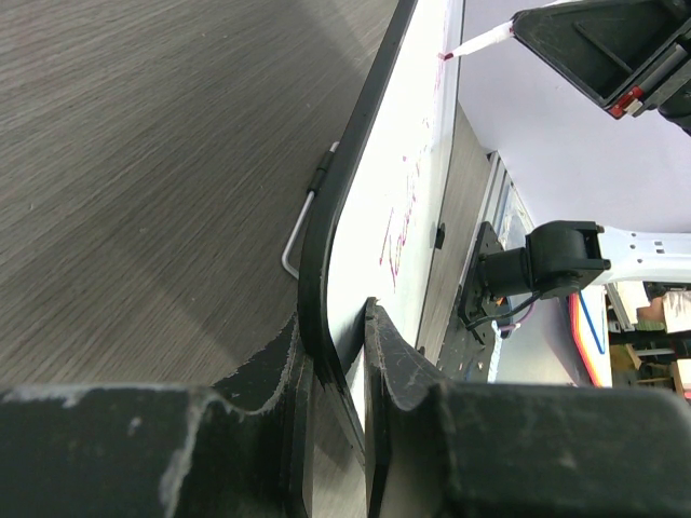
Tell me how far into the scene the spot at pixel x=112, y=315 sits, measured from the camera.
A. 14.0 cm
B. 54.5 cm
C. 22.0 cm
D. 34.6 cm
C.

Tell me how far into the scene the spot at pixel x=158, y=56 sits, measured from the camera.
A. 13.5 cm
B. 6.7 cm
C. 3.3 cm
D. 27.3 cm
D.

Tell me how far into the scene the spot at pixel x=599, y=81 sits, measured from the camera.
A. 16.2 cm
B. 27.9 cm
B.

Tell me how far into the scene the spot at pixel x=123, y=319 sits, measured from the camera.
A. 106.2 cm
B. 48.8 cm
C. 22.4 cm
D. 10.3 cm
C.

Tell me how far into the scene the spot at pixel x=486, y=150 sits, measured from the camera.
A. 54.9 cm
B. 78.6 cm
B.

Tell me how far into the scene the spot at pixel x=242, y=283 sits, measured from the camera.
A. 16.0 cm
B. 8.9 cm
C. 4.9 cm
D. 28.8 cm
D.

